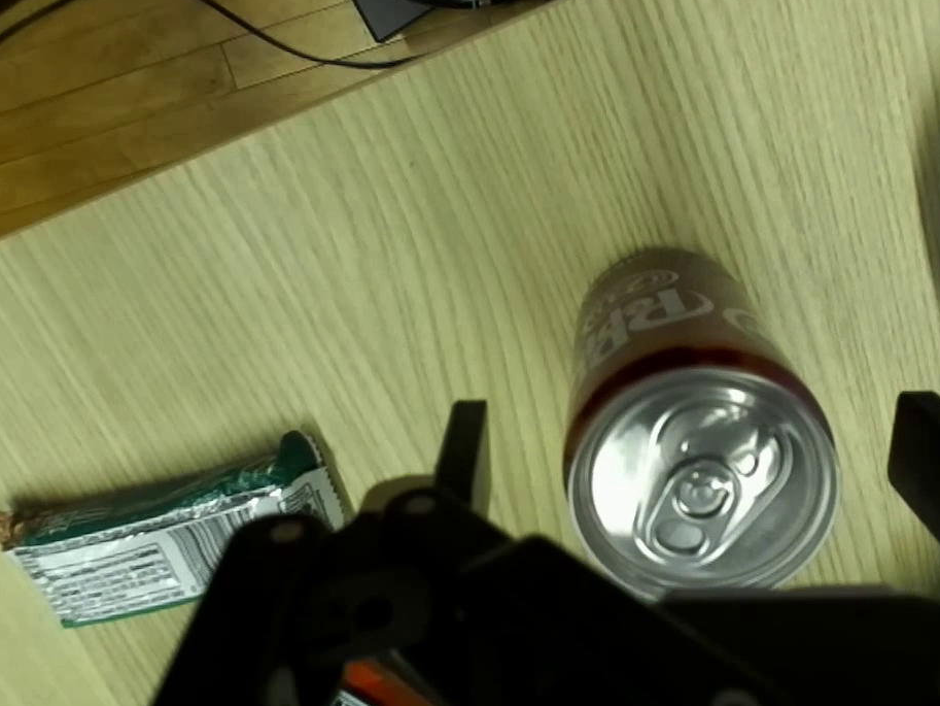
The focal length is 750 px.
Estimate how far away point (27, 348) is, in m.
0.27
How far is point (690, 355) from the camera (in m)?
0.15
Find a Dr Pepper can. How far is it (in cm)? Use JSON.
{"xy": [700, 450], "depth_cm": 14.9}
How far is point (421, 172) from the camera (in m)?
0.24
